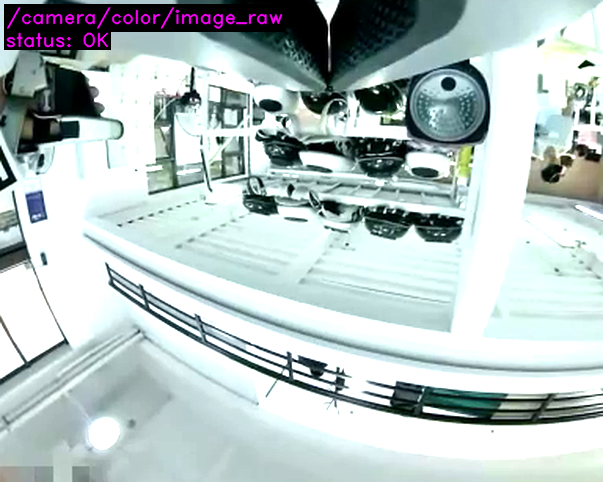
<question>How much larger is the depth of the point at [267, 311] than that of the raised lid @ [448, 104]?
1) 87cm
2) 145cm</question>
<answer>2) 145cm</answer>
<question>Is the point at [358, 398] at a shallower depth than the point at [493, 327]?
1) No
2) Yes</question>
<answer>1) No</answer>
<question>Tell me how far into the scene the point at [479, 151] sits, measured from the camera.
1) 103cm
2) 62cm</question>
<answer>1) 103cm</answer>
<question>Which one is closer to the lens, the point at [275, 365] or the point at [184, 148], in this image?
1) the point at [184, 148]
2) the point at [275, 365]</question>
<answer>2) the point at [275, 365]</answer>
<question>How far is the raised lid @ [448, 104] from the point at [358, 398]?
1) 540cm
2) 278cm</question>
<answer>2) 278cm</answer>
